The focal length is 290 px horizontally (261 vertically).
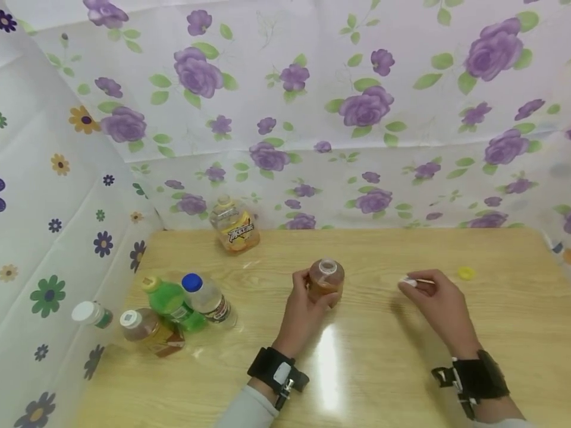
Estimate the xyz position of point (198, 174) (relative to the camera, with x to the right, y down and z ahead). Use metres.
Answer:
(-0.199, -0.100, 0.655)

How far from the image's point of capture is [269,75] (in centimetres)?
47.9

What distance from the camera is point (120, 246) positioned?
2.176 ft

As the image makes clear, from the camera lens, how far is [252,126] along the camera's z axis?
1.820 ft

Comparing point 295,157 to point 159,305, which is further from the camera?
point 295,157

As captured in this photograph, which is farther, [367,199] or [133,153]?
[367,199]

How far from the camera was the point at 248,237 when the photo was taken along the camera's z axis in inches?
28.29

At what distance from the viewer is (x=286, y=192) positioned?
700mm

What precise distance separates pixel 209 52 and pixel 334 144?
28.4 cm

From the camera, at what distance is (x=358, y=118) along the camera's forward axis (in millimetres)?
533

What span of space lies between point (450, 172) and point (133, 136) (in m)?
0.65

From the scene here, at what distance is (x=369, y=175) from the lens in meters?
0.64

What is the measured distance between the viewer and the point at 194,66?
47.5 cm

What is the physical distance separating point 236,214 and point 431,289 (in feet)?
1.51

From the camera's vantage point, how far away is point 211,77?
488 millimetres

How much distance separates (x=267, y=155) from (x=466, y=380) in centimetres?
52.4

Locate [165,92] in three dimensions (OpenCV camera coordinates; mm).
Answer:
(-213, -238, 507)

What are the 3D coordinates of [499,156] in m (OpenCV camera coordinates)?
(0.416, -0.124, 0.594)

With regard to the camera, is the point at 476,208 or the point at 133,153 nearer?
the point at 133,153

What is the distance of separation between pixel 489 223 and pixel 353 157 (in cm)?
42.4

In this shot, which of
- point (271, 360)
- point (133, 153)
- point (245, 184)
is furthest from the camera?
point (245, 184)

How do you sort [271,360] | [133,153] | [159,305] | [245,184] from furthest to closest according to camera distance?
[245,184]
[133,153]
[159,305]
[271,360]

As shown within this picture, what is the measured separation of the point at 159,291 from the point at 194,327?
0.540 feet
